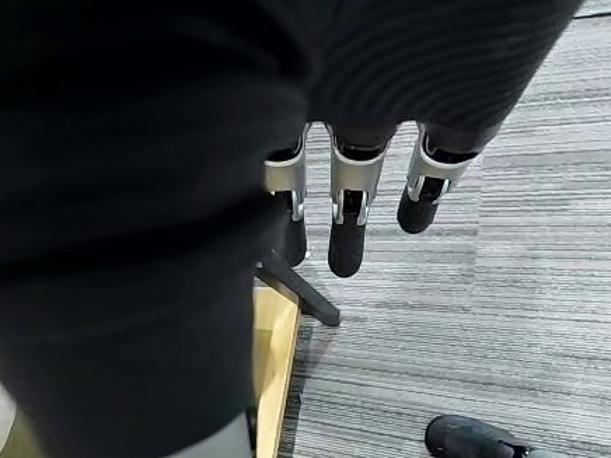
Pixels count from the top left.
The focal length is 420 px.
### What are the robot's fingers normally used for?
Gripping and holding things

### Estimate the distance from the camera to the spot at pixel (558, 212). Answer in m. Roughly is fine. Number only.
0.55

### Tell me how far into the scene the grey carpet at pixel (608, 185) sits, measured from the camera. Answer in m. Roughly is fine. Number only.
0.54

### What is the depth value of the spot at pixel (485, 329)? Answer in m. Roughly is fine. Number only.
0.53

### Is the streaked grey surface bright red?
No, it isn't

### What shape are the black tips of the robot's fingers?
Long with rounded ends

